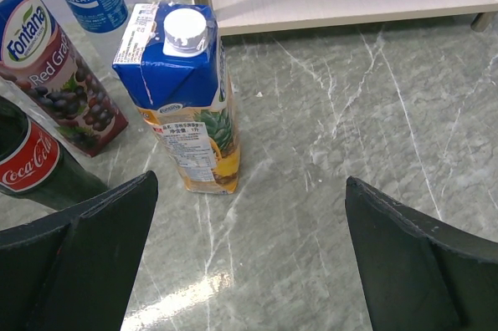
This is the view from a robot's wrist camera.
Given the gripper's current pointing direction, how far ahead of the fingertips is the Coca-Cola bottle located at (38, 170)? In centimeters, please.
Approximately 7.5 centimeters
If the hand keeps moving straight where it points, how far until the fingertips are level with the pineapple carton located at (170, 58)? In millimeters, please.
Approximately 104 millimeters
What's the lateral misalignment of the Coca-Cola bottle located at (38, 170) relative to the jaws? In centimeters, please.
18.8 centimeters to the left
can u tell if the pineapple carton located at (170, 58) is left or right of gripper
Left
